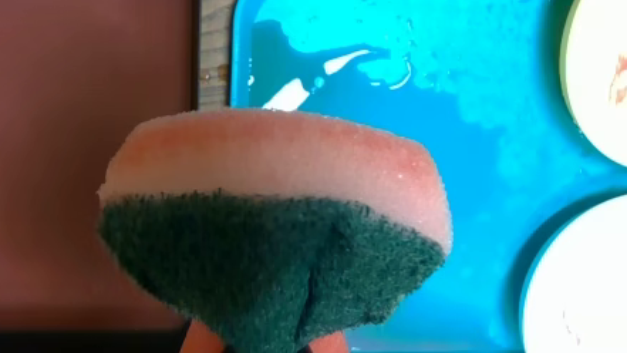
**Question:** Does the point at (x=68, y=204) fall at a range of less than 590 mm from the camera?
**Answer:** yes

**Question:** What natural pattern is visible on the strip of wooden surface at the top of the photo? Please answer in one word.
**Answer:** Grain

**Question:** Work out how far the point at (x=324, y=83) is from the camera's viewpoint.
**Answer:** around 329 mm

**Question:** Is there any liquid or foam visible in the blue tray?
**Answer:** Yes, there is liquid with foam in the blue tray.

**Question:** what is distance of the spot near (x=50, y=151) to the camera
**Answer:** around 300 mm

**Question:** Is the point at (x=559, y=116) at a shallower depth than the point at (x=181, y=101)?
**Answer:** no

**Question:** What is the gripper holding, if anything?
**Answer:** A two-layered sponge

